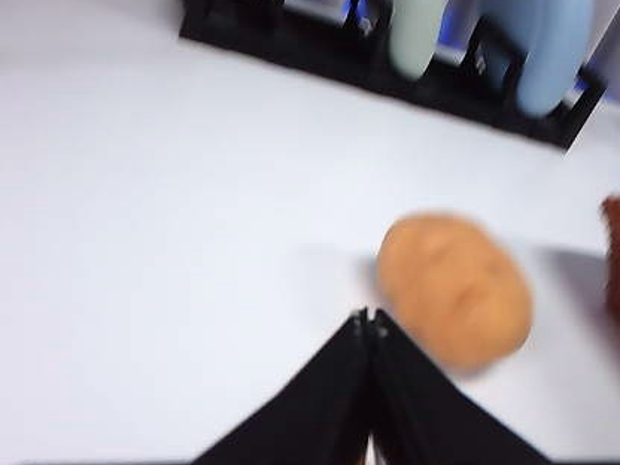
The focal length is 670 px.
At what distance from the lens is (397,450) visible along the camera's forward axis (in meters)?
0.093

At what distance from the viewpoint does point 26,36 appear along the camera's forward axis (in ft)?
1.518

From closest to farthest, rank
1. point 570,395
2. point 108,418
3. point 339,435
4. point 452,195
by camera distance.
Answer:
1. point 339,435
2. point 108,418
3. point 570,395
4. point 452,195

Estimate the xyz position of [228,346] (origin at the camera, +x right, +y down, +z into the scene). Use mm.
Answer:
(-35, 50, 304)

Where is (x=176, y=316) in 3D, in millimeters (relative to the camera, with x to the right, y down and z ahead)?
(-58, 37, 307)

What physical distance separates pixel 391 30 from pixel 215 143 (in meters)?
0.224

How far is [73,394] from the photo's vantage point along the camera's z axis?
260 mm

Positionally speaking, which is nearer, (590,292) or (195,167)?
(195,167)

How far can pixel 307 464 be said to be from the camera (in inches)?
3.08

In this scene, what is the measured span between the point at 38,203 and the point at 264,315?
0.120m

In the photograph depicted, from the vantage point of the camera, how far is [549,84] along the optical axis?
613 mm

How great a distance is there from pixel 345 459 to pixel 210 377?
0.640ft

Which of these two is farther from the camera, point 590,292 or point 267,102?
point 267,102

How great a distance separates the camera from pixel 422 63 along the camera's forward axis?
591 mm

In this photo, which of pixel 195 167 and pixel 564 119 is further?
pixel 564 119

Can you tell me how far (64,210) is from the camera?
1.108ft

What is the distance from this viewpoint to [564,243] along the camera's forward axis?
1.661ft

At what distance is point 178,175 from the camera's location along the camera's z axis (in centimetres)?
39.7

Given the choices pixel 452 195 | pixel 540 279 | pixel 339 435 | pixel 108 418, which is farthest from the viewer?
pixel 452 195

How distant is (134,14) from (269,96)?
135 mm

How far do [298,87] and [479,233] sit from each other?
27.0 centimetres

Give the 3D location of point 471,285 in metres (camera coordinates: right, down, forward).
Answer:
(0.074, 0.024, 0.306)

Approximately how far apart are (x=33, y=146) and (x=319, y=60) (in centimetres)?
28.7
